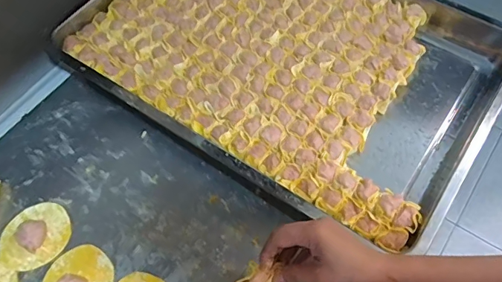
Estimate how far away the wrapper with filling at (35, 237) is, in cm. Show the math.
Edge pixels: (0, 236), (70, 236)
True size ≈ 8.5 cm
Size in pixels = 70 − 0 = 70 px
Focal length ≈ 440 px
Distance = focal length × true size / size in pixels = 440 × 8.5 / 70 = 53.4 cm
